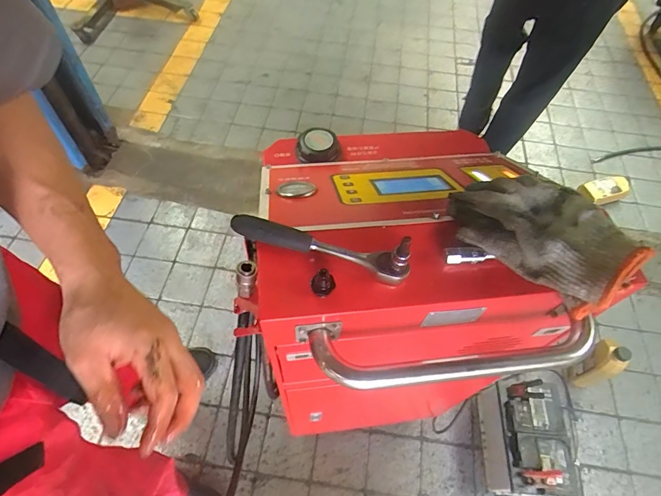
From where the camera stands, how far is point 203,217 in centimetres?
158.7

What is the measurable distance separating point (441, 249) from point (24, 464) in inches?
21.68

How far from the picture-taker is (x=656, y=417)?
1226 millimetres

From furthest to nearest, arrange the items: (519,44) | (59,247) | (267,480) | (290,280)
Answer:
(519,44) > (267,480) > (290,280) > (59,247)

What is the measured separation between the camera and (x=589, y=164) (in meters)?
1.750

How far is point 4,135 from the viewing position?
0.330 metres

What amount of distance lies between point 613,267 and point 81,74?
1975 mm

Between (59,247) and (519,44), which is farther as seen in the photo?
(519,44)

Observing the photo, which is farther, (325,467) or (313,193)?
(325,467)

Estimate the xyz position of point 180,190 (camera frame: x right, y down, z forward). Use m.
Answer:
(-0.615, -0.235, 1.647)

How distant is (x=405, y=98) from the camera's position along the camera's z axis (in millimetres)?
2019

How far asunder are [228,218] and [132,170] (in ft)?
1.635

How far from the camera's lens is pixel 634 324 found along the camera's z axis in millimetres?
1378

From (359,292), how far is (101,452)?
0.786m

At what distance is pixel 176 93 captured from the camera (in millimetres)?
1994

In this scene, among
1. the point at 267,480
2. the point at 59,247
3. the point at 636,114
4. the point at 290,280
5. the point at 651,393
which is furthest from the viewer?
the point at 636,114

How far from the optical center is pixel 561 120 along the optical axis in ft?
6.134

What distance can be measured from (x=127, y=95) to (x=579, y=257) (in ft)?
7.002

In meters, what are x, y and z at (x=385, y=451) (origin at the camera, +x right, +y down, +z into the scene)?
(0.159, 0.586, 1.154)

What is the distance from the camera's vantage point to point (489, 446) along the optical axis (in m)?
1.164

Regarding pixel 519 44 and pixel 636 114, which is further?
pixel 636 114

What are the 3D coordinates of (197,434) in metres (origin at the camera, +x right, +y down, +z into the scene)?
(-0.389, 0.544, 1.170)

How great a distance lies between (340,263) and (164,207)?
1359 millimetres
